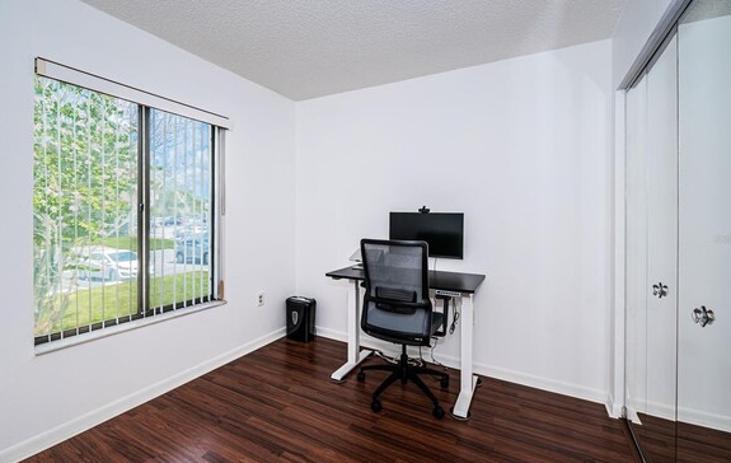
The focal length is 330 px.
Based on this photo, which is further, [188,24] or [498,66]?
[498,66]

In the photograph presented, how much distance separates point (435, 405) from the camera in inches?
91.2

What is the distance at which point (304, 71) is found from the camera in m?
3.10

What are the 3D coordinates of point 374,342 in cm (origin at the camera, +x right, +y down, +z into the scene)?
(8, 115, 345)

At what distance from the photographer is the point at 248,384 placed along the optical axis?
2666 millimetres

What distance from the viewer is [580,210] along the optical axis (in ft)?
8.69

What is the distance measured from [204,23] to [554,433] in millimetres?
3595

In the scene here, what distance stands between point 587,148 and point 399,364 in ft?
7.29

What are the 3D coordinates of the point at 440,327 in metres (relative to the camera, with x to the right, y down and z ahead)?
(0.62, 0.81, 2.82)

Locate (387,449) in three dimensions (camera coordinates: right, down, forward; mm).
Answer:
(124, 1295, 1967)

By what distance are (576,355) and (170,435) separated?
2939mm

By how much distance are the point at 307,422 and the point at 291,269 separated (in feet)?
6.46

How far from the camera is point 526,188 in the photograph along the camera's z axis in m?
2.82

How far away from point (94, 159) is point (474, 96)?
9.68ft

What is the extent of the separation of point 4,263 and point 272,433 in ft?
5.87

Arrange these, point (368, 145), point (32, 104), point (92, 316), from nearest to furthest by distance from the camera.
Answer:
point (32, 104)
point (92, 316)
point (368, 145)

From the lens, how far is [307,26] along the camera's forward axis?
2.36m

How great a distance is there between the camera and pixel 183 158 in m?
2.75

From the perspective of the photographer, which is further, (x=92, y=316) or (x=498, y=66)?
(x=498, y=66)

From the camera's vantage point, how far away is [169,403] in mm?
2368

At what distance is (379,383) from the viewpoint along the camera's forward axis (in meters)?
2.78

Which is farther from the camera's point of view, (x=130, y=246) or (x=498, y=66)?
(x=498, y=66)

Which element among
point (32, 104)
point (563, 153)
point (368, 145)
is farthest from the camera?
point (368, 145)
